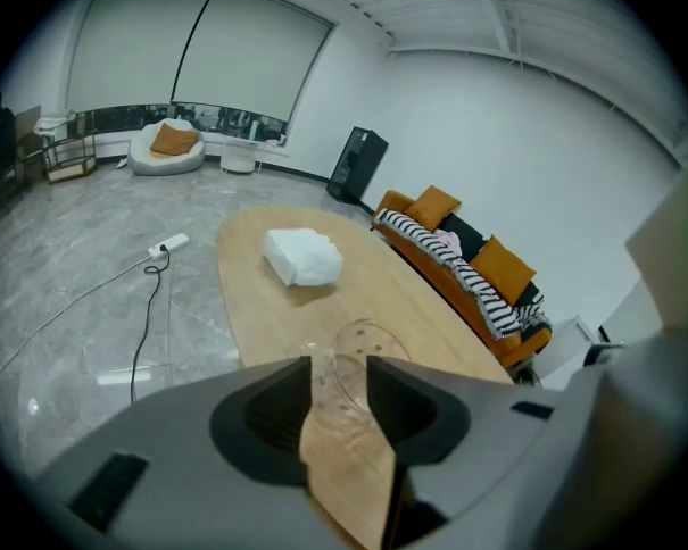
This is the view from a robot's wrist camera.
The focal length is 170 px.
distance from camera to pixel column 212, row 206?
About 107.0 cm
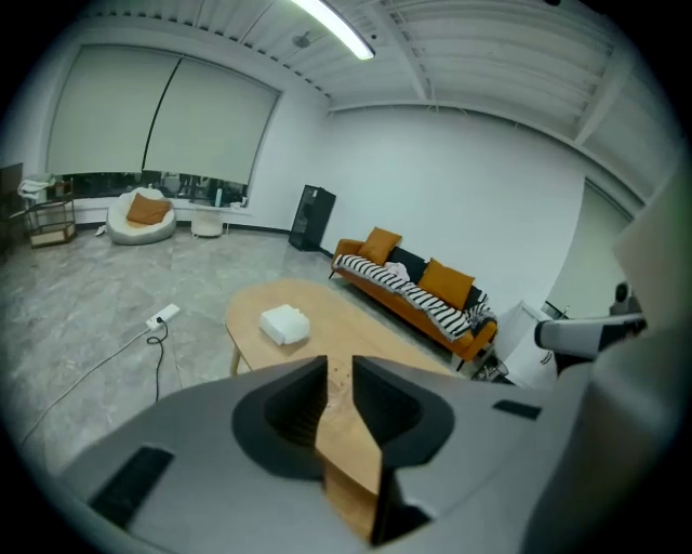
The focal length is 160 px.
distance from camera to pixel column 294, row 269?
About 190.4 cm
